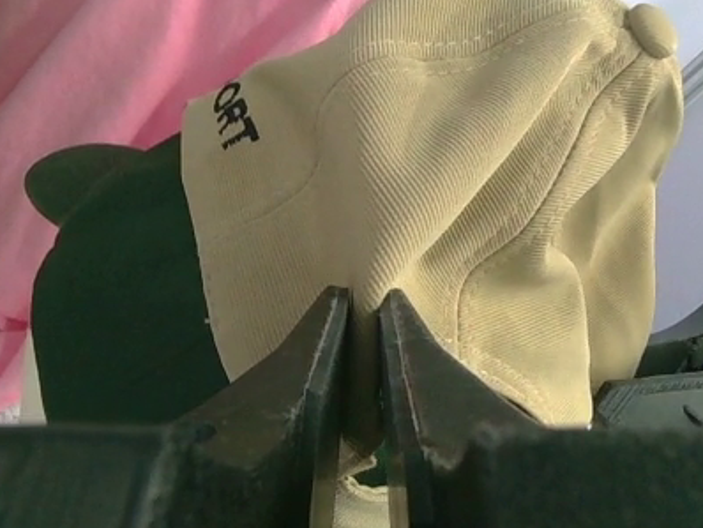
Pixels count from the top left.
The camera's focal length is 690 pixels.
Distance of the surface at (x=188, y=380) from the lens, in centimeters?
17.4 cm
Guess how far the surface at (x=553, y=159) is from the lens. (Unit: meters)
0.173 m
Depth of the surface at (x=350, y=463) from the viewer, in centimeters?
13.5 cm
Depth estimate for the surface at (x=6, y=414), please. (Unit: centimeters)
57.5 cm
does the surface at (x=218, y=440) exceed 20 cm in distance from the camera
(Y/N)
N
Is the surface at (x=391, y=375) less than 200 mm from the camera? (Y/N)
Y
